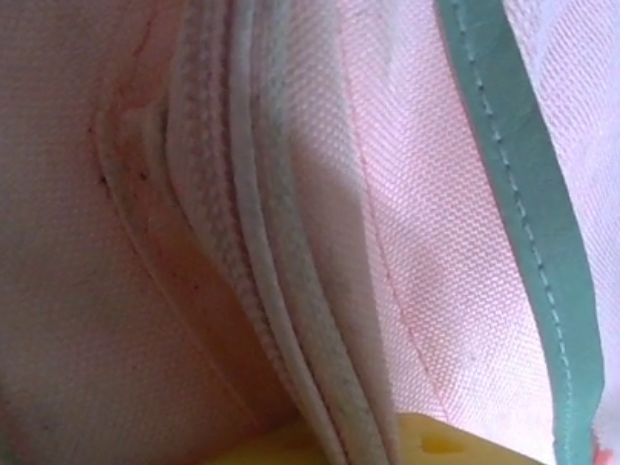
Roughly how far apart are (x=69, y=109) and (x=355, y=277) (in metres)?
0.040

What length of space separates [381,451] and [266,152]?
0.119ft

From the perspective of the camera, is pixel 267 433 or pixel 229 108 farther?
pixel 267 433

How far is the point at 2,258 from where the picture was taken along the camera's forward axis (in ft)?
0.235

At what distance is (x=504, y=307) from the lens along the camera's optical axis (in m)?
0.104

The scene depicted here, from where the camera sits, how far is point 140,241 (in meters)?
0.076

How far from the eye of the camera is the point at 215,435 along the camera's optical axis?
8.3 centimetres

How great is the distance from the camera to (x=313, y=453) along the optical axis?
76mm

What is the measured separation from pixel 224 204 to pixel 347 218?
13mm

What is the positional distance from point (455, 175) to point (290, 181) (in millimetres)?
39

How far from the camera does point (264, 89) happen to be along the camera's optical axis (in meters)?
0.061

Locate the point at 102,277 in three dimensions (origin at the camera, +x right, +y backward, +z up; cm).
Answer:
(-2.5, -7.7, -0.5)

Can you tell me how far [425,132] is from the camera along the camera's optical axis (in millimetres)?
89

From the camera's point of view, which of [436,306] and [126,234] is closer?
[126,234]

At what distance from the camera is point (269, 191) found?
63mm

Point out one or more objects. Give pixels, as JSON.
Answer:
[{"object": "grey-green band", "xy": [514, 160]}]

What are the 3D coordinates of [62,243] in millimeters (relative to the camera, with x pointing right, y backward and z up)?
(-29, -75, -1)

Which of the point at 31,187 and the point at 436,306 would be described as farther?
the point at 436,306
